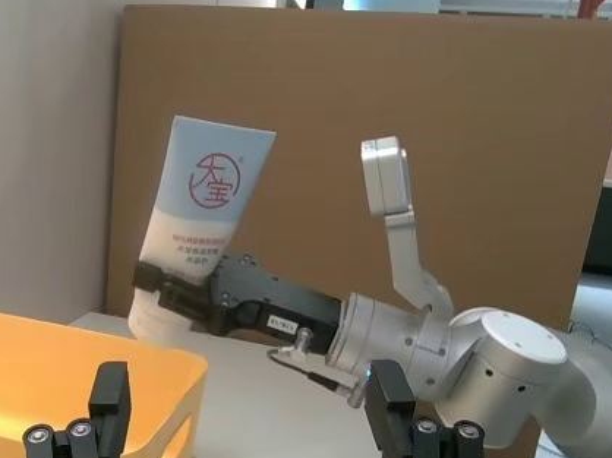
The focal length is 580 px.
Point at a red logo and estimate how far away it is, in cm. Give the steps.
Pixel: (213, 185)
Endpoints: (214, 154), (214, 208)
Apparent size = 208 - 154 = 54 px
Real size ~ 3.6 cm
Depth = focal length * real size / apparent size = 580 * 3.6 / 54 = 38.7 cm
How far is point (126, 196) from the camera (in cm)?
96.9
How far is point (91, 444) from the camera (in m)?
0.161
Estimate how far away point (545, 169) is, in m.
0.758
